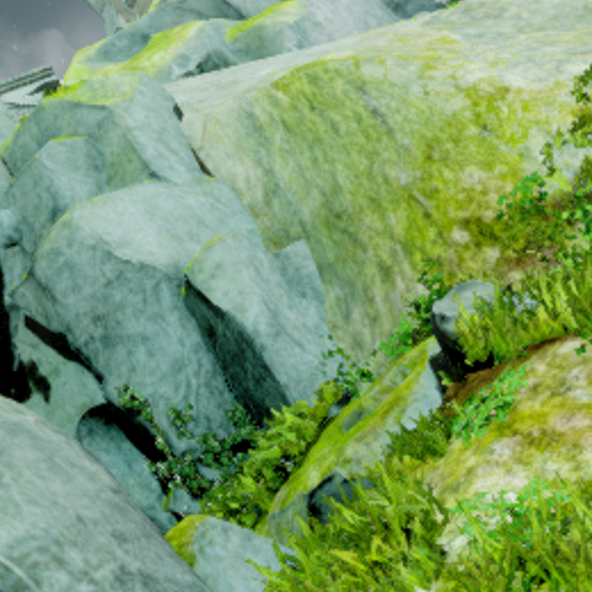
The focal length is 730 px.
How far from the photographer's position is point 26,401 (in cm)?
1157

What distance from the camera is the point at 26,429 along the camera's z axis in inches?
158

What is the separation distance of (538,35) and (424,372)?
23.0 feet

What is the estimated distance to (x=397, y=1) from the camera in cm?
2509

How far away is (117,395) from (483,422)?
723 centimetres

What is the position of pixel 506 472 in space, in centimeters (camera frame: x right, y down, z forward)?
(120, 101, 397)

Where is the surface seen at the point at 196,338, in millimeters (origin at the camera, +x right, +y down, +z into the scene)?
(-1365, 667, 10445)

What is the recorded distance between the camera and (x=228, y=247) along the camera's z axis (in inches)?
396

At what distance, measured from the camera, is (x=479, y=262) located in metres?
9.08

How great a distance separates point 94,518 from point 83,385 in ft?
25.2

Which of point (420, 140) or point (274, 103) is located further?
point (274, 103)

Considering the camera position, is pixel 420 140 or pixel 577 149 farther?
pixel 420 140

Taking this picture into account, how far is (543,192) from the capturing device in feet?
29.2

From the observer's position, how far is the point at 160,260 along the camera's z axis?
10.4 m

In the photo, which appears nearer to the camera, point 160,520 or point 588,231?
point 588,231

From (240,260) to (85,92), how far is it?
416 cm

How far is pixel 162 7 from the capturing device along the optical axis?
81.2ft

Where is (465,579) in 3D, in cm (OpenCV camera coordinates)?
(73, 122, 292)

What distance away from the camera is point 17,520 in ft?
10.4

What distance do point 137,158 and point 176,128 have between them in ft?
3.32

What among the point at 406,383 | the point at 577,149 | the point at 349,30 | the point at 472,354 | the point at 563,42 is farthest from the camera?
the point at 349,30

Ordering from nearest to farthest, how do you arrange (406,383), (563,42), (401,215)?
(406,383) < (401,215) < (563,42)

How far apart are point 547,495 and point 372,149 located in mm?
7398
